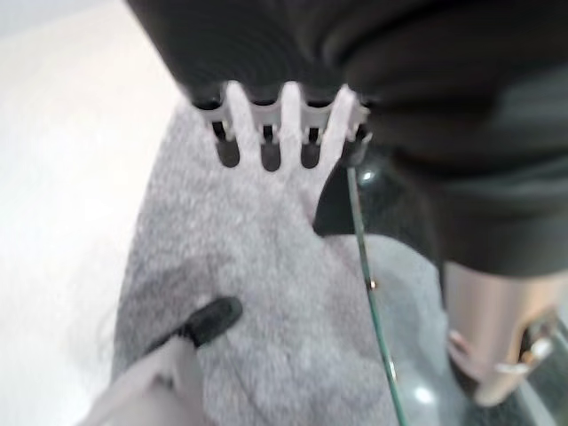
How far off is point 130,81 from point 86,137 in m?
0.185

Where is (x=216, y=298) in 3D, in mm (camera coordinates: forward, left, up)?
(601, 161, -158)

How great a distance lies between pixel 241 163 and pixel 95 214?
346mm

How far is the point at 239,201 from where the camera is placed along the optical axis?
67.7 centimetres

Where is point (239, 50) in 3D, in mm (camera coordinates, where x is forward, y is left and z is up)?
(69, 13, 44)

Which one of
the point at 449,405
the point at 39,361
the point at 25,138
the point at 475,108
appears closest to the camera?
the point at 475,108

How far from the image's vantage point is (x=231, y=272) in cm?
62.4

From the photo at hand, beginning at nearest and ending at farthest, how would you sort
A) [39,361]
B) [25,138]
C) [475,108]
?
[475,108], [39,361], [25,138]

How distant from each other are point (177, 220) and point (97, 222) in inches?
6.39

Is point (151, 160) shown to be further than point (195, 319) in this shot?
Yes

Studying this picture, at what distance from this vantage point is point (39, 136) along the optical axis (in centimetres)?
61.6

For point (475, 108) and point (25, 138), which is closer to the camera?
point (475, 108)

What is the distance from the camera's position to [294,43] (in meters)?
0.066

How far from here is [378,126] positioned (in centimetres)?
6.5

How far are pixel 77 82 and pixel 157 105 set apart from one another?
0.616ft

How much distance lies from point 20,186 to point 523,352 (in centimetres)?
82.1

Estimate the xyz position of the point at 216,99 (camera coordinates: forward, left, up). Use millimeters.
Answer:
(95, 25, 44)

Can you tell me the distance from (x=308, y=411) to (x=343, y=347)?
149 millimetres

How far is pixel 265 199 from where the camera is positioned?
691mm

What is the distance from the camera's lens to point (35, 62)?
25.80 inches

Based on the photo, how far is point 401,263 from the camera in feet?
0.941

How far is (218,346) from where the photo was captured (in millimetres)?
579

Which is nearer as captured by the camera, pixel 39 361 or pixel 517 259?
pixel 517 259
